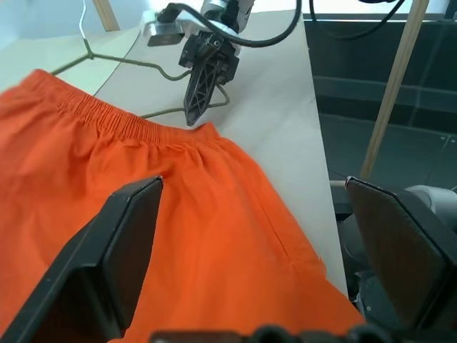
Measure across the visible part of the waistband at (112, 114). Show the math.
True size ≈ 21.4 cm
Endpoints: (20, 85), (197, 141)
Apparent size = √((197 - 20)² + (141 - 85)²) = 186 px
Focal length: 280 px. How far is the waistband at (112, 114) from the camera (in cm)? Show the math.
Distance = focal length × true size / apparent size = 280 × 21.4 / 186 = 32.2 cm
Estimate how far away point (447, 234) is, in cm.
6.4
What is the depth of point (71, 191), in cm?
29.6
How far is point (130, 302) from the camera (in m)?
0.072
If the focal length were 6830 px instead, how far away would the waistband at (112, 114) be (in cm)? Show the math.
Distance = focal length × true size / apparent size = 6830 × 21.4 / 186 = 785.8 cm
